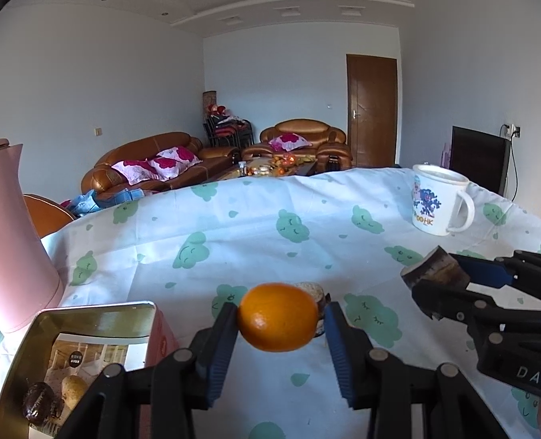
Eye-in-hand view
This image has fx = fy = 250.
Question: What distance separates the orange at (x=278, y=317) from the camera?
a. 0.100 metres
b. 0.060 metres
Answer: a

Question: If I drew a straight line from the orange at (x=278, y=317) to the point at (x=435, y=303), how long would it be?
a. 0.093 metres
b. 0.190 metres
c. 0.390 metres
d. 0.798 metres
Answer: a

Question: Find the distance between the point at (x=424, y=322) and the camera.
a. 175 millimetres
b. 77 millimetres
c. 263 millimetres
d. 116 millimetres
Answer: a

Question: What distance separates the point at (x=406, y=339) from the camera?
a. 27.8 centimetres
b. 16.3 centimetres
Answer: b

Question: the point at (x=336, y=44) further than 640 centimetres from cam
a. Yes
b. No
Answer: b

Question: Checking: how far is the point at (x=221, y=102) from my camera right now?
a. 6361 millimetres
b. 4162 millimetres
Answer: b

